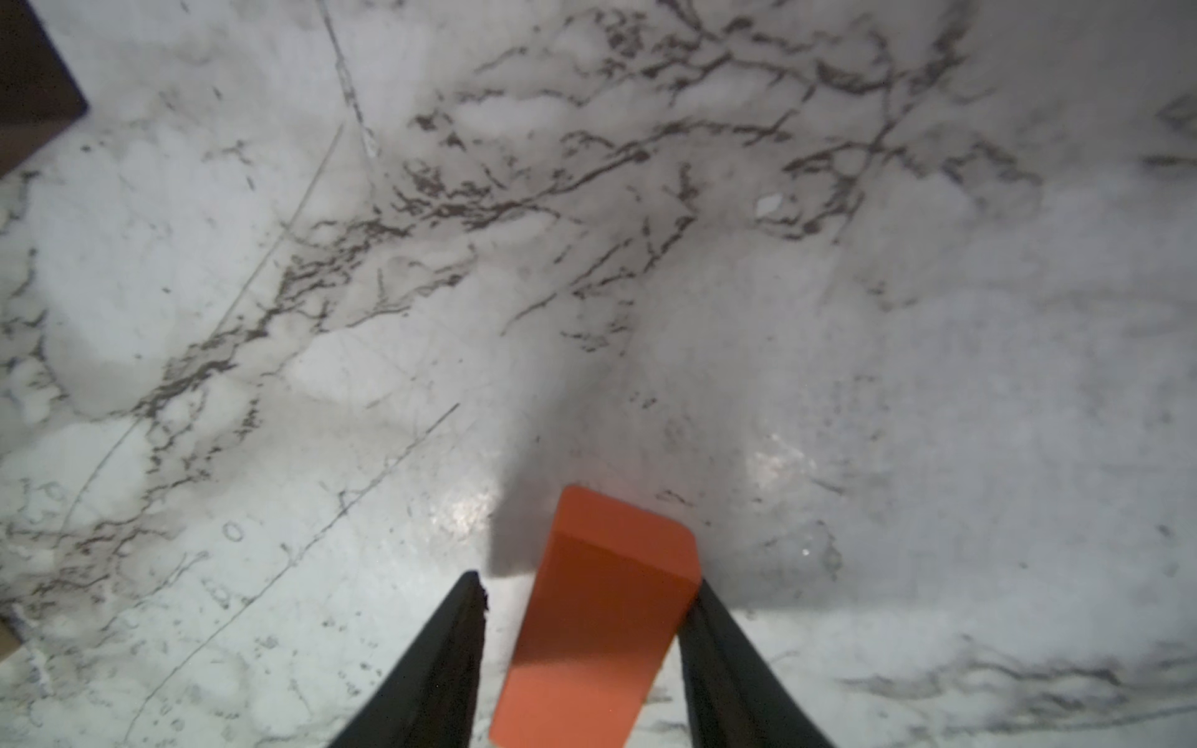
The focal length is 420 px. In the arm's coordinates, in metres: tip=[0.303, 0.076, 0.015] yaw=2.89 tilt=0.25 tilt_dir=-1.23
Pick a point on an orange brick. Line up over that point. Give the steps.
Orange brick: pixel (602, 622)
Where the gripper would land: (576, 599)
Error right in the image ≈ 0.006 m
Error up in the image ≈ 0.005 m, after correcting for the viewing angle (in raw pixels, the point is below the landing spot)
Image right, in the arm's axes = (cos(yaw), sin(yaw)) = (cos(2.89), sin(2.89)) = (-0.969, 0.249)
Image up, in the arm's axes = (-sin(yaw), cos(yaw)) = (-0.249, -0.969)
Move = error right × image right + error up × image up = 0.006 × (-0.969, 0.249) + 0.005 × (-0.249, -0.969) = (-0.007, -0.003) m
New position = tip + move = (0.303, 0.076) + (-0.007, -0.003) = (0.296, 0.073) m
Distance to move = √((-0.007)² + (-0.003)²) = 0.008 m
Already lined up (within 0.02 m)? 0.008 < 0.02, so yes
